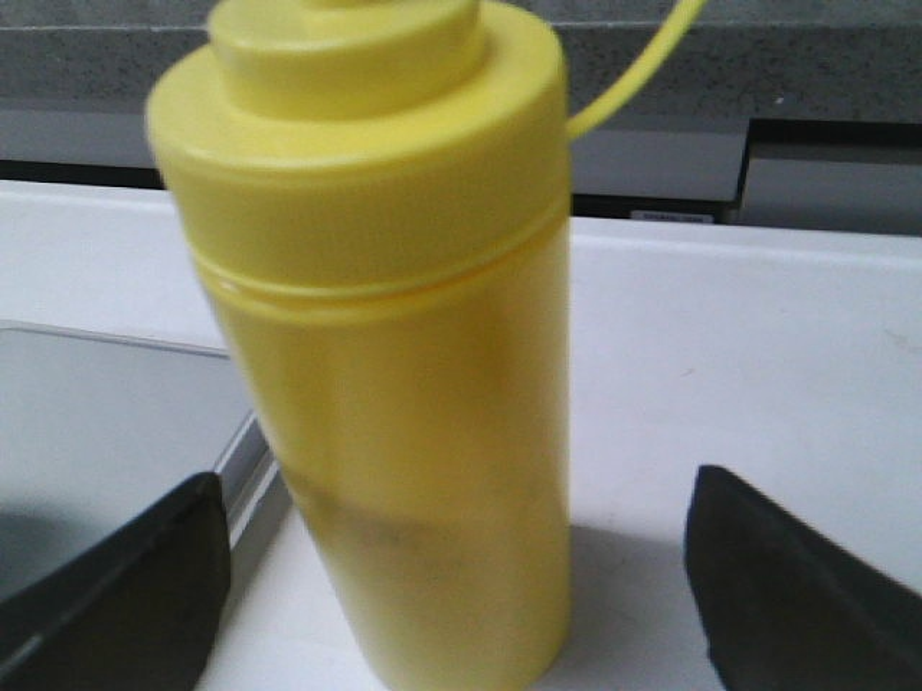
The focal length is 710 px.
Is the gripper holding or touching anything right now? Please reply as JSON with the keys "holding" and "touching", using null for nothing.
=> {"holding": null, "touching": null}
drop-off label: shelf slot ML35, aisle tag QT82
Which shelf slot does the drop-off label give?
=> The label gives shelf slot ML35.
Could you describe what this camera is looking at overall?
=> A yellow squeeze bottle stands on a white surface, seen close up from slightly above. Dark gripper fingertips show at the lower left and lower right, and a gray metallic-looking item with a raised rim is at the left. Behind the white surface there are gray panels below a speckled gray slab.
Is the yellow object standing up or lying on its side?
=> It is standing upright.
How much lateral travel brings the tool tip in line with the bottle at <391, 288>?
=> left: 12 millimeters
